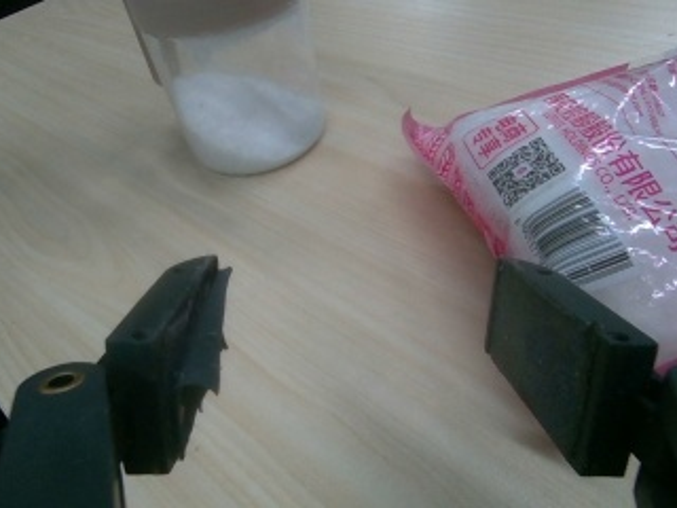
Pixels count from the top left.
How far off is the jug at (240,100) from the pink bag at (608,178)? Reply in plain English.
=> The direct distance between the pink bag at (608,178) and the jug at (240,100) works out to 151 millimeters.
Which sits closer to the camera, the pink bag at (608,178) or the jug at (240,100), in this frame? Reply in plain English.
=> Of the pink bag at (608,178) and the jug at (240,100), the one in front from the camera's view is the pink bag.
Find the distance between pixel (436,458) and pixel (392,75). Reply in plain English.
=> A string stretched from pixel (436,458) to pixel (392,75) would measure 235 millimeters.
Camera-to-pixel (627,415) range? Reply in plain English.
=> Pixel (627,415) appears at a camera distance of 69 millimeters.
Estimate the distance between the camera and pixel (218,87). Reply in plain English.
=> The camera's distance to pixel (218,87) comes out to 203 millimeters.
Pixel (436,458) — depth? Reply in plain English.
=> The estimated depth of pixel (436,458) from the camera is 141 millimeters.
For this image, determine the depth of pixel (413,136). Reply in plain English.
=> Along the camera's viewing axis, pixel (413,136) is 217 millimeters out.
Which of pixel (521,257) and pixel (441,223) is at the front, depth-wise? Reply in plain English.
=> Of the two, pixel (521,257) and pixel (441,223), the one nearest the camera is pixel (521,257).
